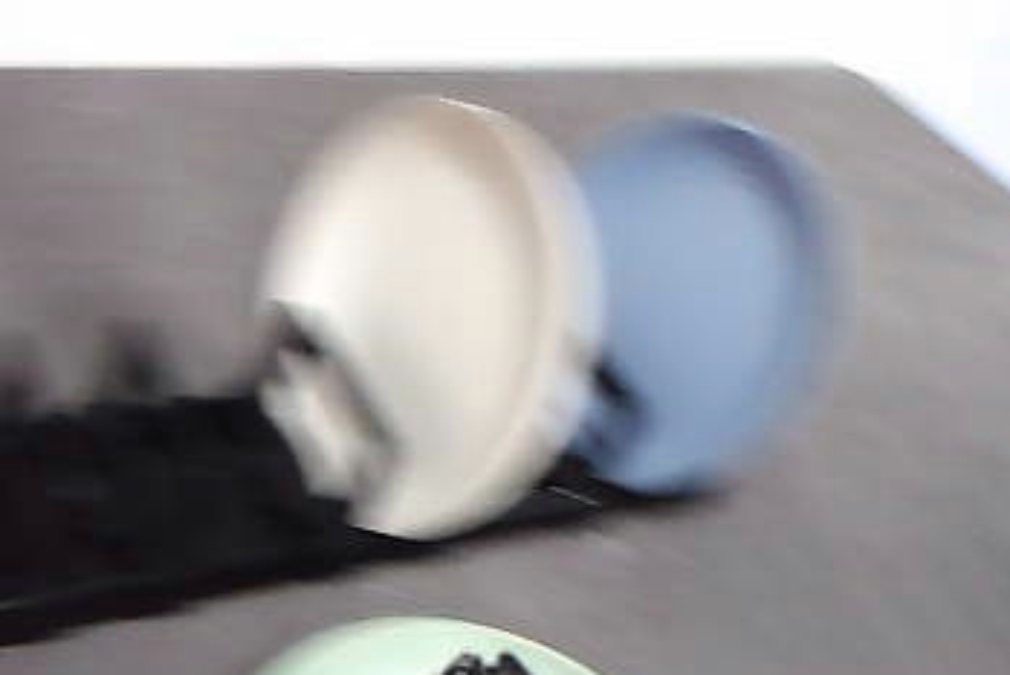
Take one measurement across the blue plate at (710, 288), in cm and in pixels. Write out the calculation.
Physical size ≈ 19.7 cm
Edge pixels: (701, 491), (705, 118)
Size in pixels = sqrt((705 - 701)^2 + (491 - 118)^2) = 373 px
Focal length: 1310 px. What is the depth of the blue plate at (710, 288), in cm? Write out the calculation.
Depth = focal length * physical size / size in pixels = 1310 * 19.7 / 373 = 69.2 cm
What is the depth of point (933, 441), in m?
0.82
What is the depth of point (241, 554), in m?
0.58
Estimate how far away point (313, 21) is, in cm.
97.0
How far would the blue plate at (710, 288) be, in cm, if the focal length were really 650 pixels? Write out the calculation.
Depth = focal length * physical size / size in pixels = 650 * 19.7 / 373 = 34.3 cm
